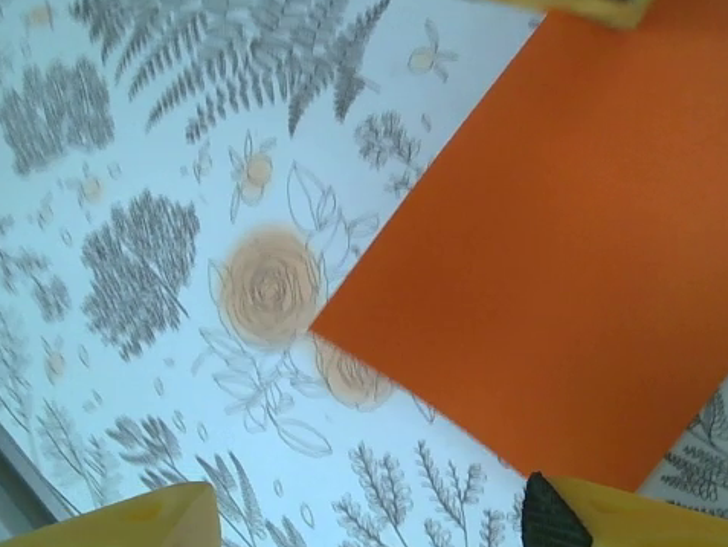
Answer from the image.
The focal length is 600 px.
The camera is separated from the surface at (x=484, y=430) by 6.4 in.
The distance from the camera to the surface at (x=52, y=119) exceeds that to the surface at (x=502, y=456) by 3.9 in.
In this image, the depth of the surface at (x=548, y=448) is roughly 6.1 in.
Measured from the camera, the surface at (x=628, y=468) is 5.9 in away.
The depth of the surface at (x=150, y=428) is 8.4 in.
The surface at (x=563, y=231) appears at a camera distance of 6.2 in.
